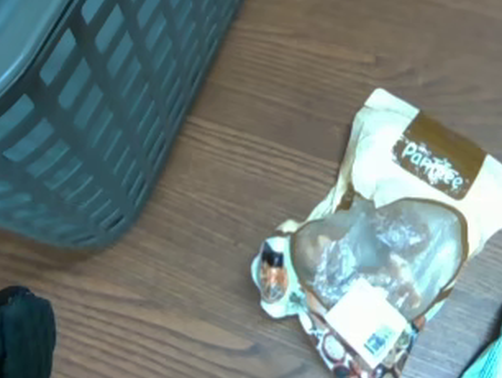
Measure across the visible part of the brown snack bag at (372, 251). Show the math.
Physical size ≈ 20.6 cm
Opposite edges: (312, 340), (453, 134)
Size in the image = √((453 − 312)² + (340 − 134)²) = 250 px
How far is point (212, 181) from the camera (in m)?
0.464
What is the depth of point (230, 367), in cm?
39.5
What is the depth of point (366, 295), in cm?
38.2
